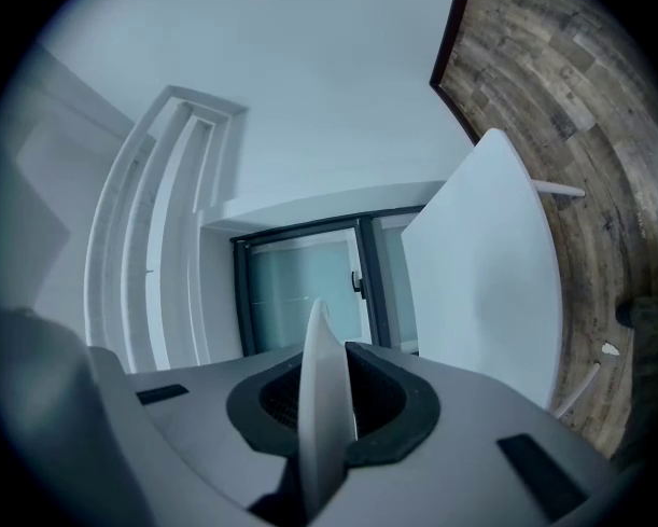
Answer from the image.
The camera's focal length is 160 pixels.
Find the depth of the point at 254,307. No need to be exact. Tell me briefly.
The distance between the lens and the point at 254,307 is 1.02 m.
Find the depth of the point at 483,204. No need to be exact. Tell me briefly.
The distance between the lens and the point at 483,204 is 0.22 m.
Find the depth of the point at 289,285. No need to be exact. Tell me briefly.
The distance between the lens and the point at 289,285 is 1.01 m.
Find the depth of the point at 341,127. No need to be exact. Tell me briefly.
The distance between the lens and the point at 341,127 is 0.74 m.
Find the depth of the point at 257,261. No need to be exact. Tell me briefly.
The distance between the lens and the point at 257,261 is 1.06 m.
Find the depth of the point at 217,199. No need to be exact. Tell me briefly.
The distance between the lens and the point at 217,199 is 0.83 m.
